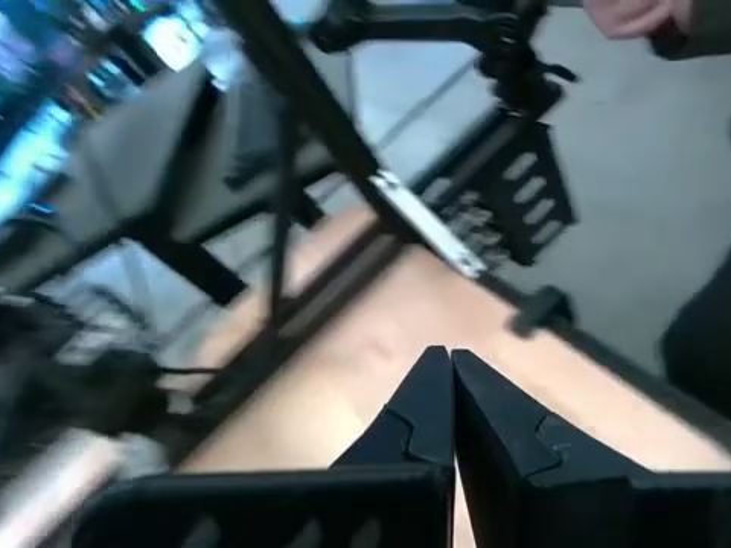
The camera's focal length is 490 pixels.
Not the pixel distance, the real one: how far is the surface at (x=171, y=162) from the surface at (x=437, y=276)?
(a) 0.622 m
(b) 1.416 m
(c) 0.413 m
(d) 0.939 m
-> a
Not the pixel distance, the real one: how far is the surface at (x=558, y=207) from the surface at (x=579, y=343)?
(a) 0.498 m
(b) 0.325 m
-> b
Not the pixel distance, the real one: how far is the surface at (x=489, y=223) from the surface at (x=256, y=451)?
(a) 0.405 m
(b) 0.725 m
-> a
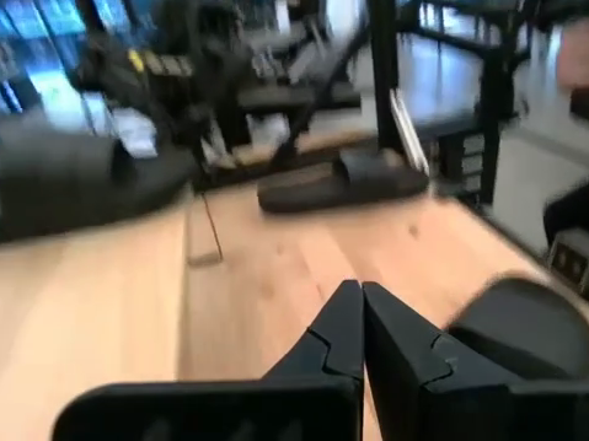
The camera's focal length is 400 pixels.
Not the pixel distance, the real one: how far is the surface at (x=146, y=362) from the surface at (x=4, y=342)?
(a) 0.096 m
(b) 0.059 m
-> a
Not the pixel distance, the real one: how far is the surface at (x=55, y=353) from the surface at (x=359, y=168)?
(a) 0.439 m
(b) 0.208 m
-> a
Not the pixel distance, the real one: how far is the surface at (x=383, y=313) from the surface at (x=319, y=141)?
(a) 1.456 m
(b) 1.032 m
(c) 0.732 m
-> c
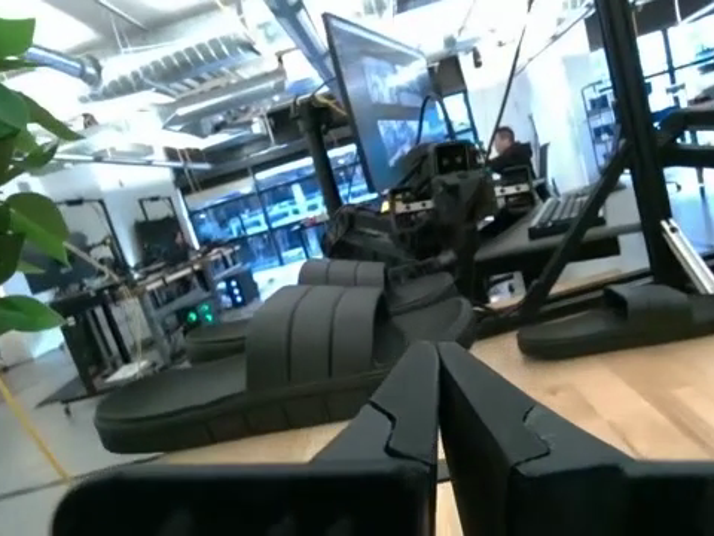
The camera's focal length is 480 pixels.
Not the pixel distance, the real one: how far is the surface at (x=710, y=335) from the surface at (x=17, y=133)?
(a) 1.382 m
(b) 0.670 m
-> b
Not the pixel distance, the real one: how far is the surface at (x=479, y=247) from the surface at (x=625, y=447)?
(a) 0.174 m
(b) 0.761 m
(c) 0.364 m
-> b
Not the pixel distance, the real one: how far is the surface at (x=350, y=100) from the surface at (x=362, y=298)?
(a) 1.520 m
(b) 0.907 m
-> b
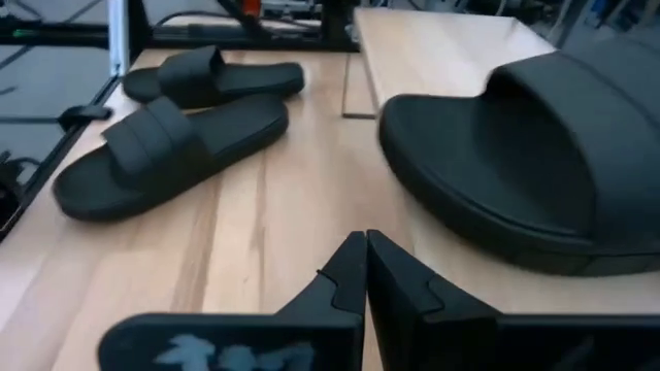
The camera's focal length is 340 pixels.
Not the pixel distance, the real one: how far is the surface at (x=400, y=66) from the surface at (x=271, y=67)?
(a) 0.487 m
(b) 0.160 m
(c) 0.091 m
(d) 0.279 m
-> d
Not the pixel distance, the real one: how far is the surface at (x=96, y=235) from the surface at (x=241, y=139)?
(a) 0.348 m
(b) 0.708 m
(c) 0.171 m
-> c
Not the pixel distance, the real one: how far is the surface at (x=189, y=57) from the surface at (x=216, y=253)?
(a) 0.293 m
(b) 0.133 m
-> a
